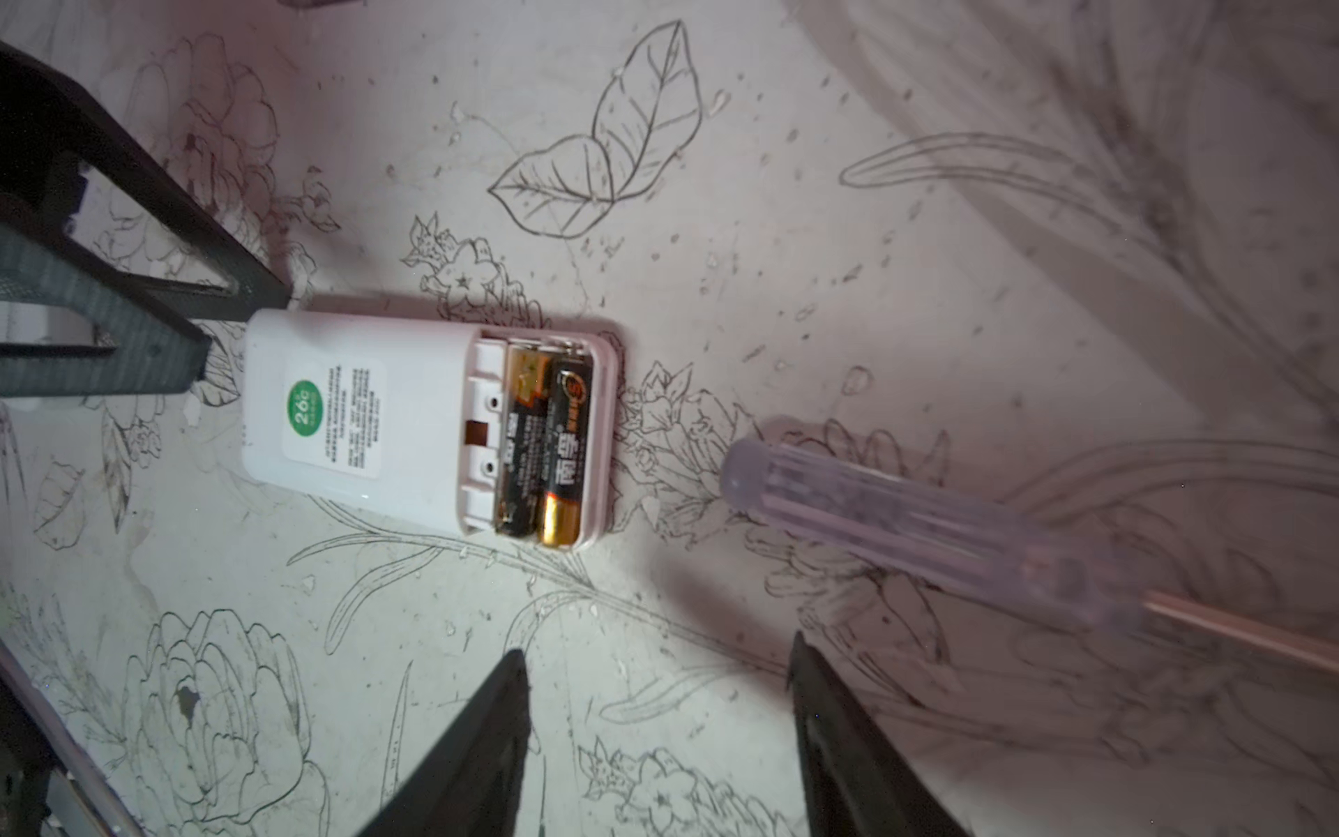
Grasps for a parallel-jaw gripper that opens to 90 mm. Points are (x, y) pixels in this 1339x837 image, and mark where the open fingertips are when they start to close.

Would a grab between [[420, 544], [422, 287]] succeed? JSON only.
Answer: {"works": true}

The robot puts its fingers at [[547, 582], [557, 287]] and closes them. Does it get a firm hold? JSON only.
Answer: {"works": false, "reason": "off_balance"}

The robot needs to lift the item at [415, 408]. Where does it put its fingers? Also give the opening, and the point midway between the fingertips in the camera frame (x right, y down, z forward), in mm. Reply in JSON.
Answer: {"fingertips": [[414, 545], [429, 283]], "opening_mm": 75, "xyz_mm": [-72, 3, 144]}

